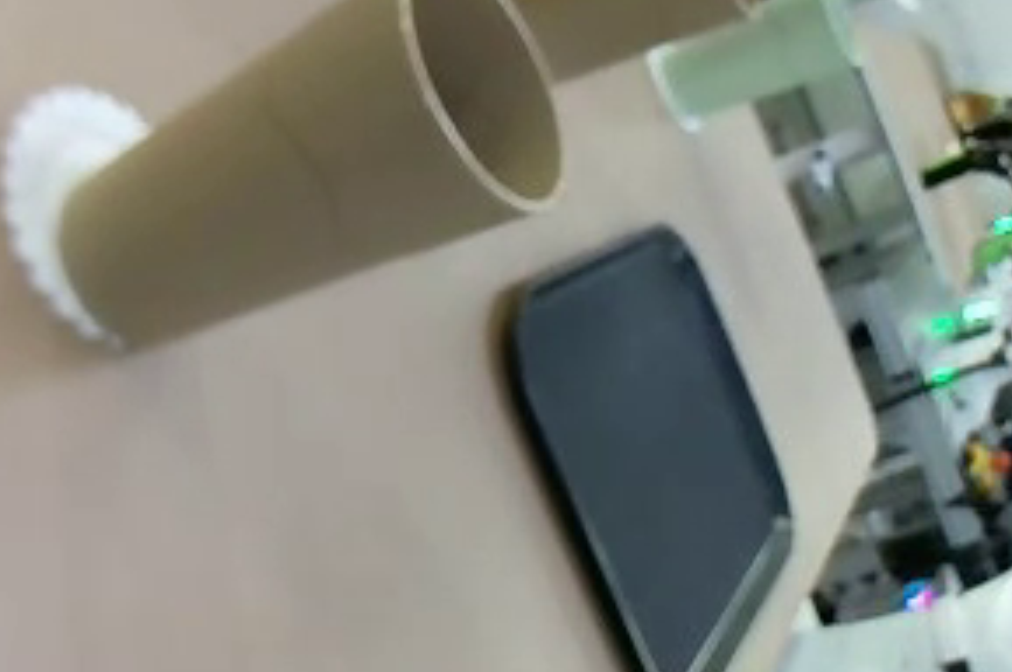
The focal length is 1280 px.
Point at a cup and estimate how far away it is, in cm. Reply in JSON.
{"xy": [386, 134], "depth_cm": 33.9}
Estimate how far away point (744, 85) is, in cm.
106.0
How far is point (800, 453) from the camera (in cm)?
108.3
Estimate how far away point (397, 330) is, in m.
0.579
